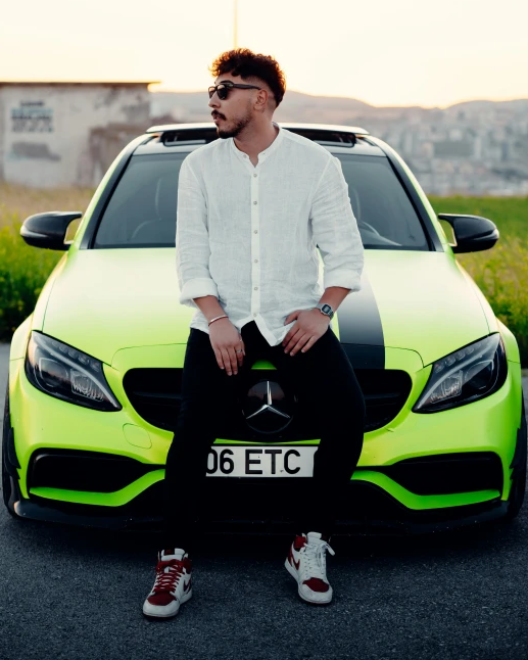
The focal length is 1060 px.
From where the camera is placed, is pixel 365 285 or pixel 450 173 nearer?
pixel 365 285

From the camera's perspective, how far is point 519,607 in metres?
3.24

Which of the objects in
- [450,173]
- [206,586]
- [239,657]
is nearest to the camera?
[239,657]

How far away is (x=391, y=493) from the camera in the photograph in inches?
133

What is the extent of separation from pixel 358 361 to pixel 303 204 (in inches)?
21.3

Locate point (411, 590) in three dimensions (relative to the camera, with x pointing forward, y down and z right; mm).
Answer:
(3375, 826, 467)

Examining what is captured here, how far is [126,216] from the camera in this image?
4669 millimetres

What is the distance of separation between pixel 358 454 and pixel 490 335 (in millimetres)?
739

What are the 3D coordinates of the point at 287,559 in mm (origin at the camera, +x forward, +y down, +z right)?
(3415, 737, 76)

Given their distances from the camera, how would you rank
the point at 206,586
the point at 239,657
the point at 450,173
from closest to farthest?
the point at 239,657, the point at 206,586, the point at 450,173

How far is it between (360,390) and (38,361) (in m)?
1.10

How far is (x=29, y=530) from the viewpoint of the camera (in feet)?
12.9

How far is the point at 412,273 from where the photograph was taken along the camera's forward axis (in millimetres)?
4117

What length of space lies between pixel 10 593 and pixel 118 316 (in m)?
0.97

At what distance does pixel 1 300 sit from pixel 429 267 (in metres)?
5.46

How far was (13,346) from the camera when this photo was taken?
3.87 m

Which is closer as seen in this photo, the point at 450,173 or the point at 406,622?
the point at 406,622

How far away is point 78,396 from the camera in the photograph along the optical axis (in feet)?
11.3

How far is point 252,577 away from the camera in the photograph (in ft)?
11.4

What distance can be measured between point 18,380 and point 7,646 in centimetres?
99

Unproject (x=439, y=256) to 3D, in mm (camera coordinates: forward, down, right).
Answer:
(4394, -303, 728)

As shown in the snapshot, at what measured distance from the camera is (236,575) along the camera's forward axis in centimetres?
348

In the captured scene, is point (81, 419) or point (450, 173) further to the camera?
point (450, 173)
